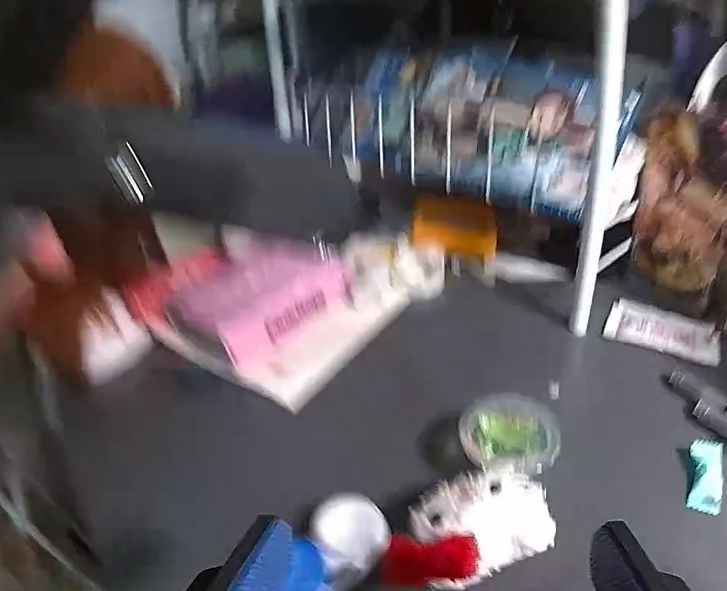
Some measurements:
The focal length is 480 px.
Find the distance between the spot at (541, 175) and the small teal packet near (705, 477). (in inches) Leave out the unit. 8.5
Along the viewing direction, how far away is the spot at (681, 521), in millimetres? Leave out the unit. 168
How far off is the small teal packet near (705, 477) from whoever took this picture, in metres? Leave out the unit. 0.180
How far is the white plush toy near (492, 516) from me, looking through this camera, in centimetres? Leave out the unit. 16.1
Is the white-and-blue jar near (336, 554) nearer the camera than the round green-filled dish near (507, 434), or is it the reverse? white-and-blue jar
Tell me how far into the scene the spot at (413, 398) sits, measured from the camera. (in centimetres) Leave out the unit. 26.7
